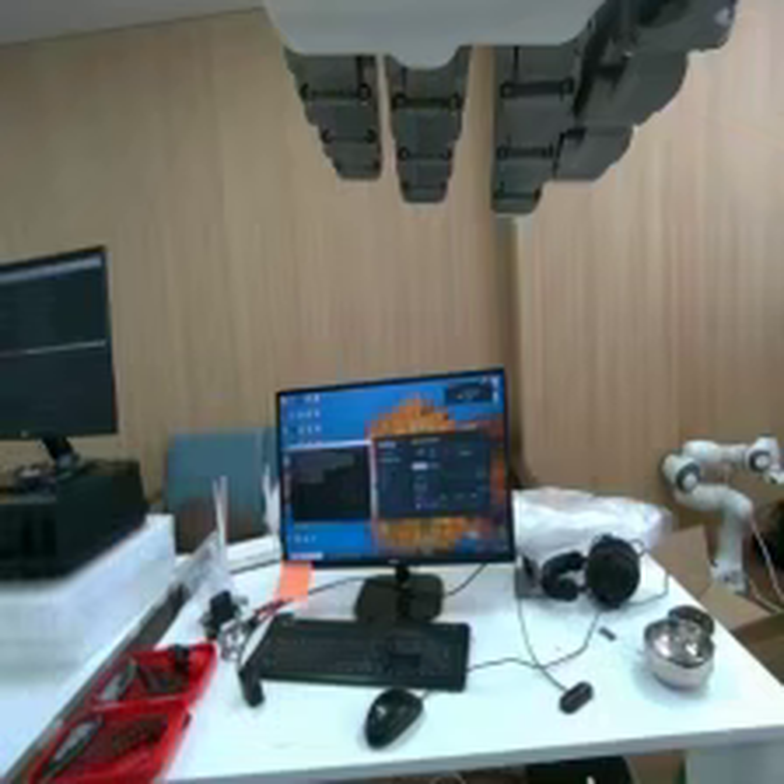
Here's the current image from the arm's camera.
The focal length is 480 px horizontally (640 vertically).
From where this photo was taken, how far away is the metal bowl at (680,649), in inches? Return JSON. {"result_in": 32.1}
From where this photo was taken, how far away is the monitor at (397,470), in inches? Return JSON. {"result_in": 43.9}
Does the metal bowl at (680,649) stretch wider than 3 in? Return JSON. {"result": true}
